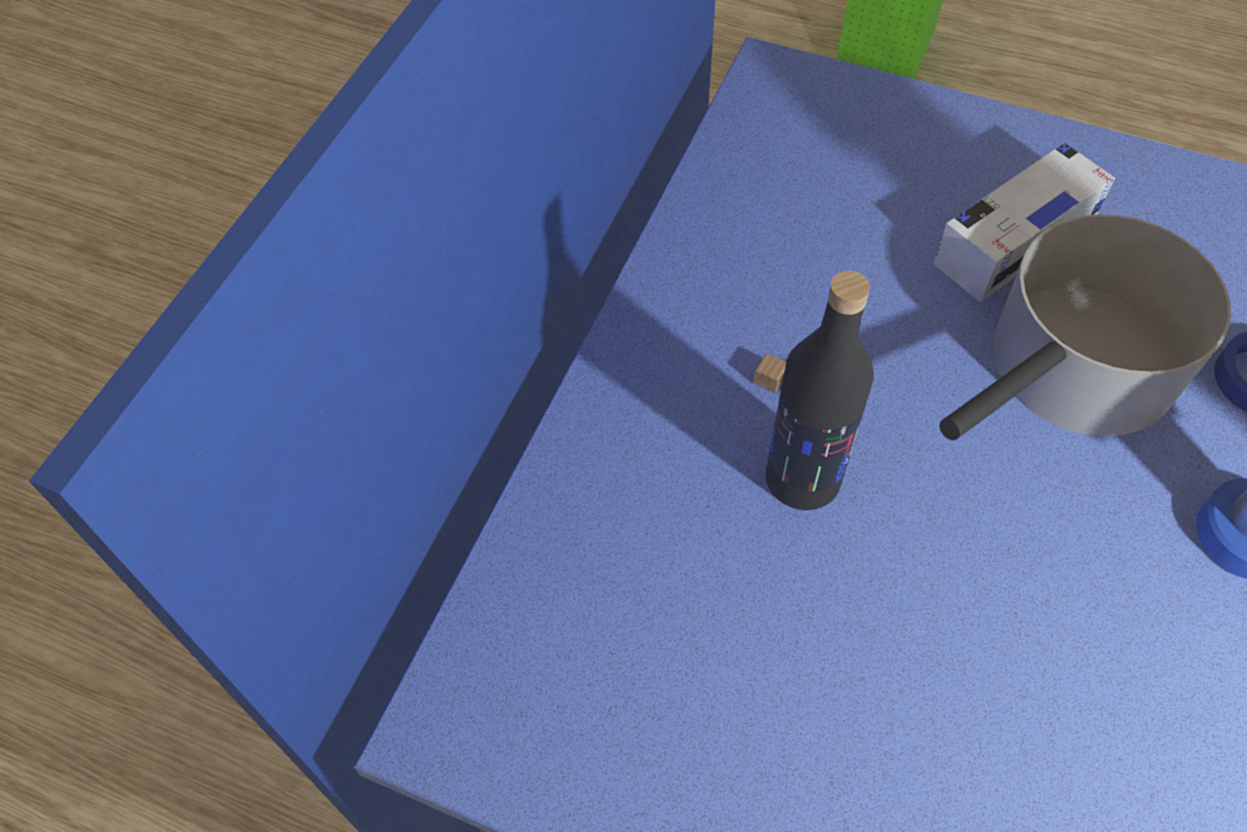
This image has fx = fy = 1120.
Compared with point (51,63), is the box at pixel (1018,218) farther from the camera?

No

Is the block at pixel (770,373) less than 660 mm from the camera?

No

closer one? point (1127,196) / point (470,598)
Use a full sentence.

In the comparison between point (1127,196) and point (470,598), the closer to the camera is point (470,598).

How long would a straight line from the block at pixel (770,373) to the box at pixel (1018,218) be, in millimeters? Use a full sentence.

The box at pixel (1018,218) lies at a distance from the block at pixel (770,373) of about 327 mm.

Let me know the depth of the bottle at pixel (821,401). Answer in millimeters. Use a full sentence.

In camera coordinates, the bottle at pixel (821,401) has a depth of 947 mm.

